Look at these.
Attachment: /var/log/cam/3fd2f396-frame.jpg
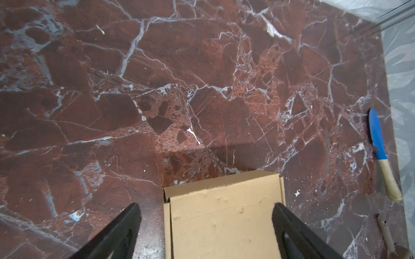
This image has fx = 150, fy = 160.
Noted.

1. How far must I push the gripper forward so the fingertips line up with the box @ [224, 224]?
around 1.6 inches
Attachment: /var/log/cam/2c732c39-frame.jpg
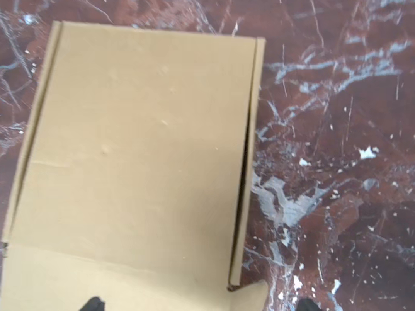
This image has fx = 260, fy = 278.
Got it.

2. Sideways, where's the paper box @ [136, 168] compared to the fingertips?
1.5 inches left
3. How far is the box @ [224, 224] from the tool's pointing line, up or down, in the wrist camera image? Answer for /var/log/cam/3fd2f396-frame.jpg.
3.1 inches down
